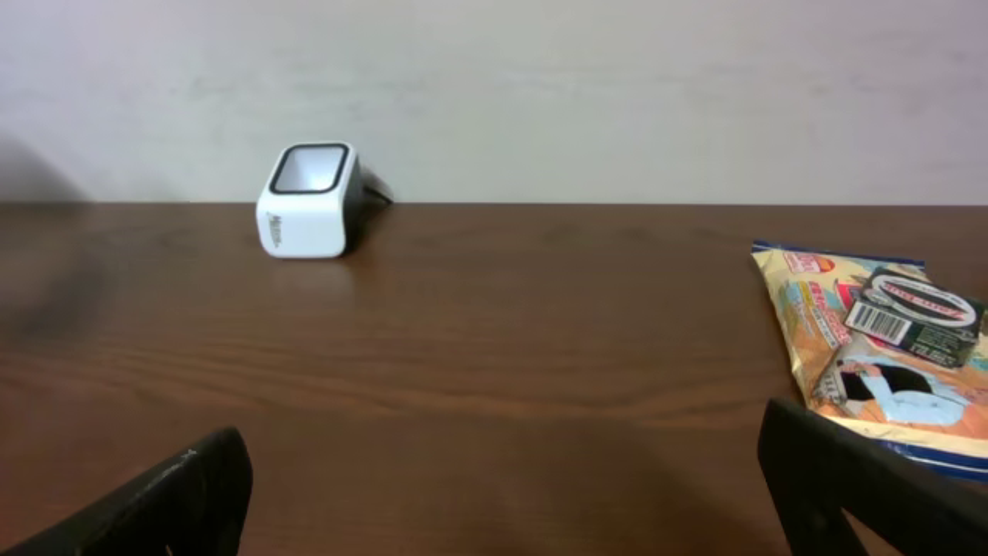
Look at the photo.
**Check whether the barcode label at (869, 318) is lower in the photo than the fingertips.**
no

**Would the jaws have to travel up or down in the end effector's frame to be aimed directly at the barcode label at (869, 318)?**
down

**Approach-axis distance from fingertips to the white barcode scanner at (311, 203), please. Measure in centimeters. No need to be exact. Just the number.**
40

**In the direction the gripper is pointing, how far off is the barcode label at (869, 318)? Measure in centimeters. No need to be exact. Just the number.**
21

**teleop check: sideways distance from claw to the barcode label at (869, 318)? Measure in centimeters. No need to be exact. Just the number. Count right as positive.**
+24

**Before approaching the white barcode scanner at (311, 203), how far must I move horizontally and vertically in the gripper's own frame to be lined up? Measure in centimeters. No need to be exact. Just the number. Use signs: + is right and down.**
[-18, +7]

